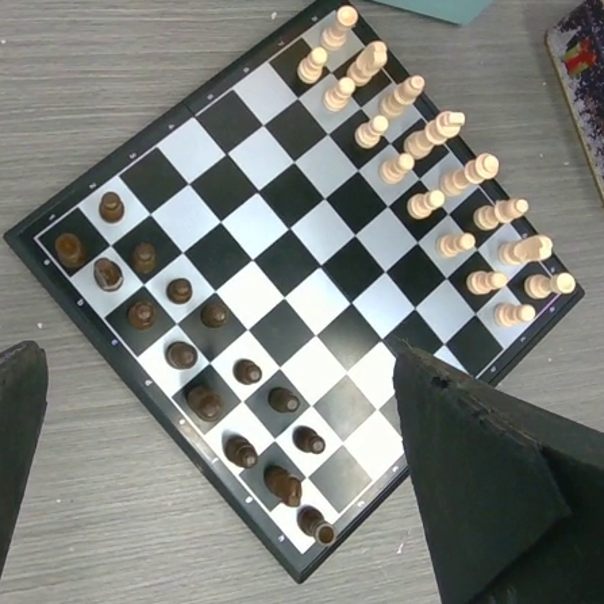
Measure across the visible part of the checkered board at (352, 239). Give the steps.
Actual size ~ 28.1 cm
Opposite edges: (150, 410), (465, 144)
Apparent size = sqrt((465 - 150)**2 + (410 - 144)**2) = 412 px
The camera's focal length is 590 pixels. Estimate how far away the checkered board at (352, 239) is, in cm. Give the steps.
Depth = focal length * actual size / apparent size = 590 * 28.1 / 412 = 40.2 cm
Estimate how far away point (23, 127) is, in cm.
37.4
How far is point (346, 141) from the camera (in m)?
0.393
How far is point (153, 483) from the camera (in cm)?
36.5
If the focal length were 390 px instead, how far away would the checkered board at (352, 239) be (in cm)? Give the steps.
Depth = focal length * actual size / apparent size = 390 * 28.1 / 412 = 26.6 cm
